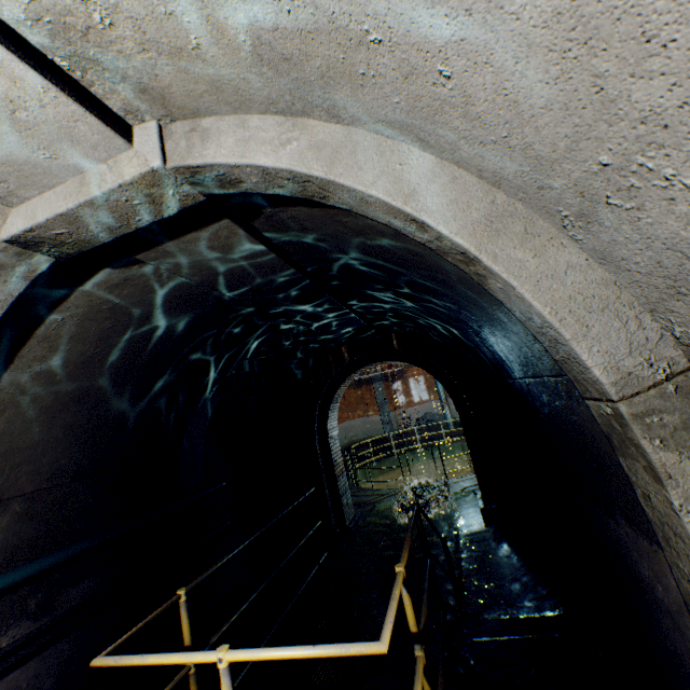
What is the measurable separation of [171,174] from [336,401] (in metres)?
7.85

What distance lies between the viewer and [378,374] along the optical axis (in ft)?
75.1

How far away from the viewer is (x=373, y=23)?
88 cm

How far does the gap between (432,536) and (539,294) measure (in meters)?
8.42

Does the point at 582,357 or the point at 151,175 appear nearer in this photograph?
the point at 582,357

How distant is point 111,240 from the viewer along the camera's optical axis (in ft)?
6.75

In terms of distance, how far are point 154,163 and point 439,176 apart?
4.21ft

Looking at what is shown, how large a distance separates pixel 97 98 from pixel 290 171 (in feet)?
2.95

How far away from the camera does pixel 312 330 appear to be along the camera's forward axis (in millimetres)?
6289

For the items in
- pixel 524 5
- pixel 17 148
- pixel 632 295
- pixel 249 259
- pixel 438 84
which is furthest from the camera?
pixel 249 259

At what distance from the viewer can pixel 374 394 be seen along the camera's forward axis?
22.8 m

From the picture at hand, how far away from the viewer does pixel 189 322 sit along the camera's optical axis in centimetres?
390

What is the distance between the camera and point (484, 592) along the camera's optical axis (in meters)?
5.27

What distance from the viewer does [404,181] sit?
1.28 m

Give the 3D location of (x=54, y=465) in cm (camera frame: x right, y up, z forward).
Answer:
(-270, -112, 321)

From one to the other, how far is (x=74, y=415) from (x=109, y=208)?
246 cm

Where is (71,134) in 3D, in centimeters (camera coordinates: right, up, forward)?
(-118, 91, 149)

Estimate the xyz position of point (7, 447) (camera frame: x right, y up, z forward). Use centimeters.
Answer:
(-278, -85, 284)

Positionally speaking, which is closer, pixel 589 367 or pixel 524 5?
pixel 524 5

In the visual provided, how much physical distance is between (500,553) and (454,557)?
106cm

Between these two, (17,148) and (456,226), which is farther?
(17,148)

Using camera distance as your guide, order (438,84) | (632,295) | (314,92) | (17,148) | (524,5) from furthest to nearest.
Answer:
(17,148), (314,92), (632,295), (438,84), (524,5)

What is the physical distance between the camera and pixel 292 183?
1.56 m
